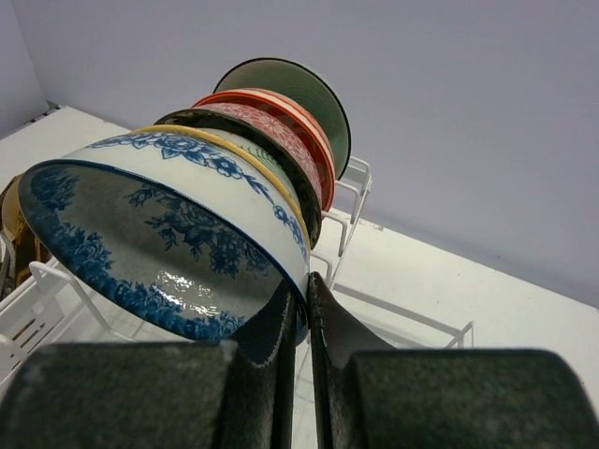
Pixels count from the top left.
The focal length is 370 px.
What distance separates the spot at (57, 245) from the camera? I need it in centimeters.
15.6 centimeters.

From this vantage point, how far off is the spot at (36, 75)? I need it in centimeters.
69.8 centimeters.

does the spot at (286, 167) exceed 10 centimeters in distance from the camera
Yes.

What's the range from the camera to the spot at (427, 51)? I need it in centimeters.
46.9 centimeters.

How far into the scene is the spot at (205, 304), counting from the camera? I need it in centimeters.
18.9 centimeters.

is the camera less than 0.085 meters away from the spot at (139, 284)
No.

